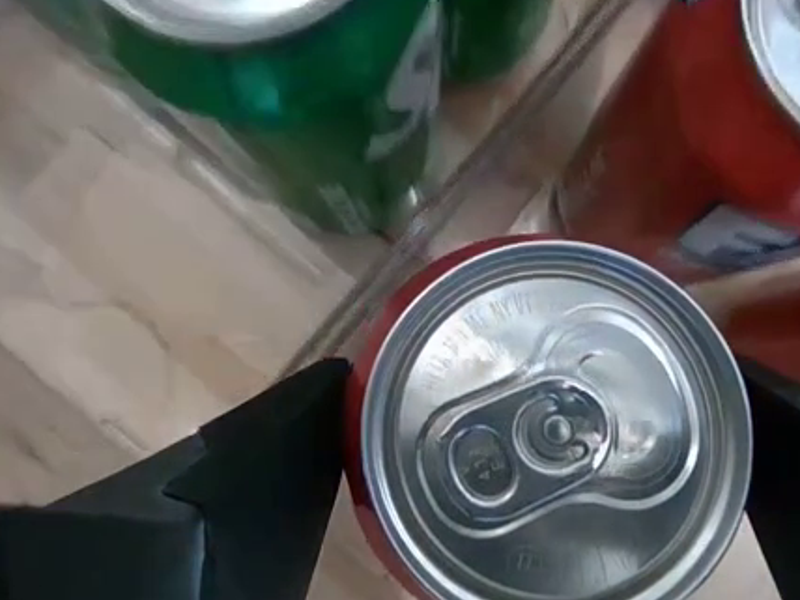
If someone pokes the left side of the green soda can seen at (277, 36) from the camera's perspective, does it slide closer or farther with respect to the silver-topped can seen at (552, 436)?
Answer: closer
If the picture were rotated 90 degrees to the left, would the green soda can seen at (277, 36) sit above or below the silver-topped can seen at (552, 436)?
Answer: below
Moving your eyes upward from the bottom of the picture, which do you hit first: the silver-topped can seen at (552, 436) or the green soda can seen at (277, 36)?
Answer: the silver-topped can
